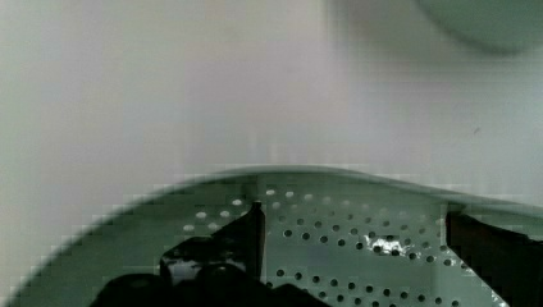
Need depth of the strainer @ (332, 211) from the camera.
[1] 39.2 centimeters
[2] 19.2 centimeters
2

the depth at the spot at pixel (361, 17)?
[1] 126.5 centimeters
[2] 19.3 centimeters
[3] 36.1 centimeters
[4] 67.5 centimeters
2

Let me know the depth of the spot at pixel (389, 19).
[1] 41.6 centimeters
[2] 28.3 centimeters
[3] 13.1 centimeters
[4] 19.2 centimeters
4

